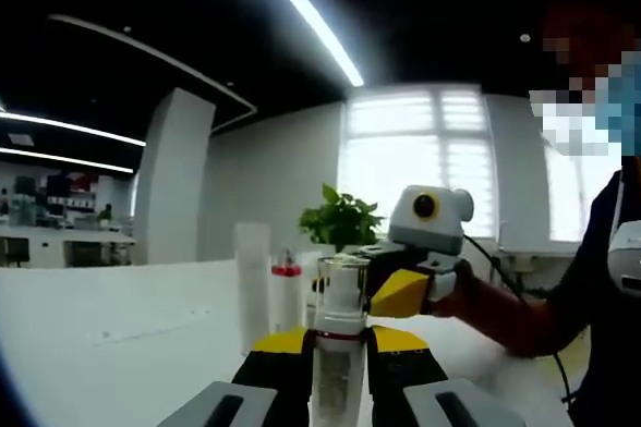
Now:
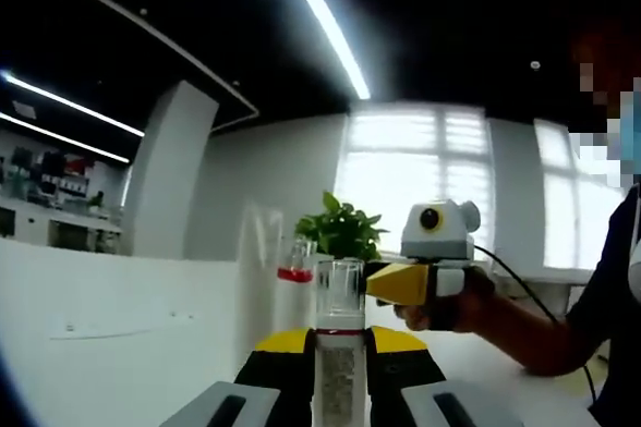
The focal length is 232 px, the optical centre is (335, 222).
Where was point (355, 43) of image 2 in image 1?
[343, 32]
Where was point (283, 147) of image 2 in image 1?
[284, 140]
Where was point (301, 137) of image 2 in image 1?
[300, 129]
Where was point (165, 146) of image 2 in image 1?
[167, 152]
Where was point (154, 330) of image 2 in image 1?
[177, 327]
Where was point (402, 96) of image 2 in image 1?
[397, 79]
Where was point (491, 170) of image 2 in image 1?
[490, 146]
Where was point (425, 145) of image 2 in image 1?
[424, 126]
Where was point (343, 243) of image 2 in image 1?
[344, 232]
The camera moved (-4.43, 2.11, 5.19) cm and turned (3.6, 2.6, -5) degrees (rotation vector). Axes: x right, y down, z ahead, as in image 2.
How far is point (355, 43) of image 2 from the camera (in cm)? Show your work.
Match in image 1: (343, 32)
Lens distortion: too large to triangulate
Estimated depth ~ 180.7 cm
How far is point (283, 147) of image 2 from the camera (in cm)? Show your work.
Match in image 1: (284, 140)
Lens distortion: small
With the camera's turn undone = (284, 140) rotated by (-3.6, -2.6, 5) degrees = (281, 151)
Shift in y = 151 - 147 = 4 px, too small to triangulate
Estimated depth ~ 293.9 cm
